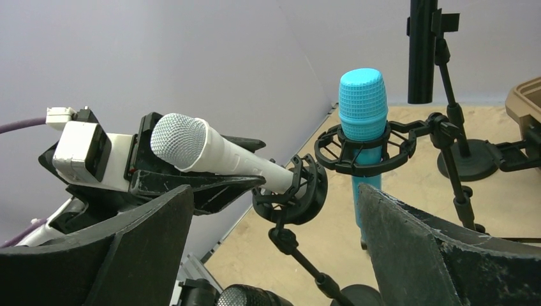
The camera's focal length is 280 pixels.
> relative to the black mic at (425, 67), is the grey grille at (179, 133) left or right in the picture?
Left.
> To end up at the black mic, does the grey grille have to move farther from the camera or closer to it?
Farther.
> Should the black mic go down or up in the frame in order to reach the grey grille?
Down.
